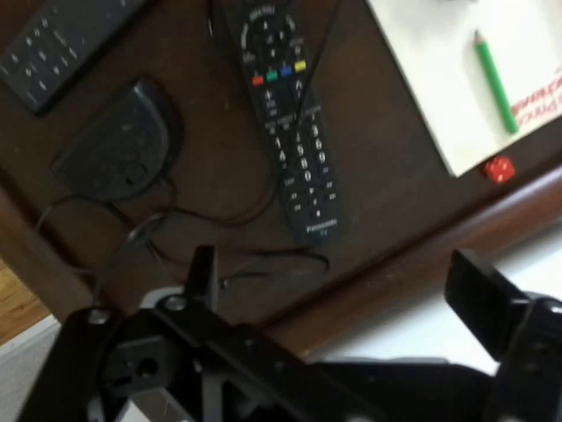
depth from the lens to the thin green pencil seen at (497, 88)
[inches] 13.9 inches, roughly.
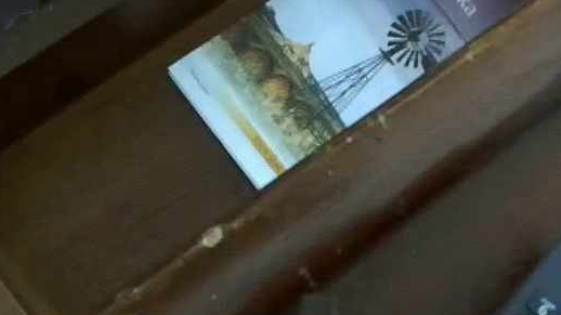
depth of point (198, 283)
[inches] 9.3 inches, roughly.
